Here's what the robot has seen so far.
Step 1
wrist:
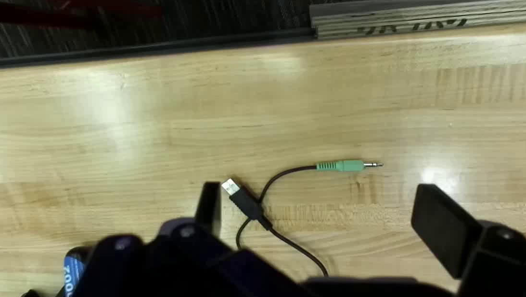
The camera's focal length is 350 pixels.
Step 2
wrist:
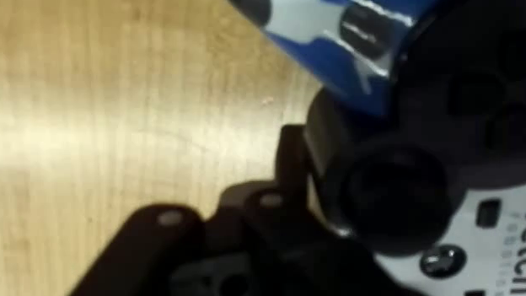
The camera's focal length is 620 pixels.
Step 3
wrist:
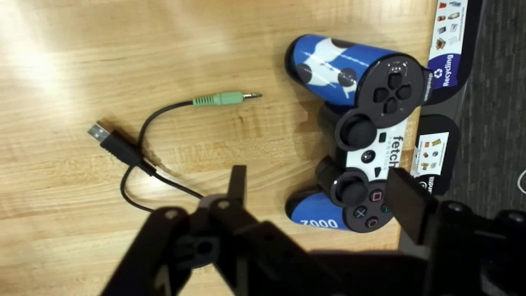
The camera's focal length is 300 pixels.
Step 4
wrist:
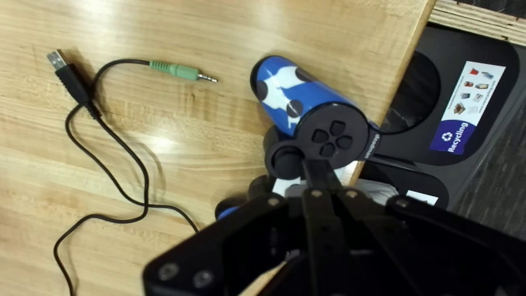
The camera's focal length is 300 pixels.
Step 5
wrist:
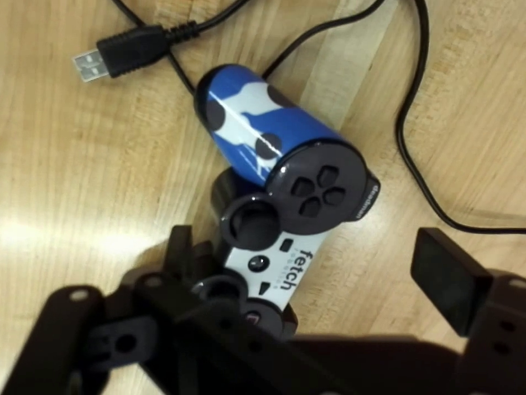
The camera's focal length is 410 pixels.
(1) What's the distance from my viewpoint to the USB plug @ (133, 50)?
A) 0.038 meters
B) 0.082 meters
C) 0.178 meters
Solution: C
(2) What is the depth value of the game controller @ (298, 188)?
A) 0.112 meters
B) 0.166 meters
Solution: B
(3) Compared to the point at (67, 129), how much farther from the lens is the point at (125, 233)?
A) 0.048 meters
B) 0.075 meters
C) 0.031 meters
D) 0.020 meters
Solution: C
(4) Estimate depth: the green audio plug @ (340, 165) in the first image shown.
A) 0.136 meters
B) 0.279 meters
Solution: B
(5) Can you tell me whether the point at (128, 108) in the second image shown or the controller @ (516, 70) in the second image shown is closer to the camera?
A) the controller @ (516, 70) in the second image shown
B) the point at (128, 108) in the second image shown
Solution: A
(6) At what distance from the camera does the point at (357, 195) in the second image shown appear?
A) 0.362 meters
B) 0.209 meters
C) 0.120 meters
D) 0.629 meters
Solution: C
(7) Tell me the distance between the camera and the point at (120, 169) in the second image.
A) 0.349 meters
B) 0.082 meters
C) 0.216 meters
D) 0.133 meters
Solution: C
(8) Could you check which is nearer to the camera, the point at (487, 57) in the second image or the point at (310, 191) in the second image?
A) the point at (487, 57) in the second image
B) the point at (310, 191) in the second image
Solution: A
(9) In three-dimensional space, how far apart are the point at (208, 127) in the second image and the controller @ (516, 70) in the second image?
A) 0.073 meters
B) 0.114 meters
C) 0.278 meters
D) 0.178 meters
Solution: B
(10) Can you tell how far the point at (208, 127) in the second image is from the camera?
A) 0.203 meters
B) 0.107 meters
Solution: A
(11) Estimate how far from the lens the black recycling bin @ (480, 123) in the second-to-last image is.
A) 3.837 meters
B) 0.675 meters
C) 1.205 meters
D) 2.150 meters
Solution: B
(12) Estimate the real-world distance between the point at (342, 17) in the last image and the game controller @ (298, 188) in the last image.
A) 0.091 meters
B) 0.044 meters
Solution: A
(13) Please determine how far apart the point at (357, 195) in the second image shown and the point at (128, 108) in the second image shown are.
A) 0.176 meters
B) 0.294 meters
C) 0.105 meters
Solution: C
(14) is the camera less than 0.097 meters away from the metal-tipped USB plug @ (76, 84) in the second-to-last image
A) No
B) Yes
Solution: A
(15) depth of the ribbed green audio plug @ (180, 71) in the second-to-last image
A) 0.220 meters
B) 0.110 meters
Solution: A
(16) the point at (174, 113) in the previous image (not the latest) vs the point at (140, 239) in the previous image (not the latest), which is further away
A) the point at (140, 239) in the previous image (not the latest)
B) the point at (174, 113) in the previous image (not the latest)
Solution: A
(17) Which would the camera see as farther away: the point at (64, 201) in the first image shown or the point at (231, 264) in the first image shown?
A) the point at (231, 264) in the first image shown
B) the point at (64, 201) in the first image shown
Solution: B
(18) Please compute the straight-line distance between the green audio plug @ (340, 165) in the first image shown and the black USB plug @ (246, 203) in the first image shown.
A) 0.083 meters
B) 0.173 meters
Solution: A
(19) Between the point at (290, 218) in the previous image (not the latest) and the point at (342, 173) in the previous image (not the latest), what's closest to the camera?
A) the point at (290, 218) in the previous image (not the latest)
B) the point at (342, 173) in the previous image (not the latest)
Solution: A
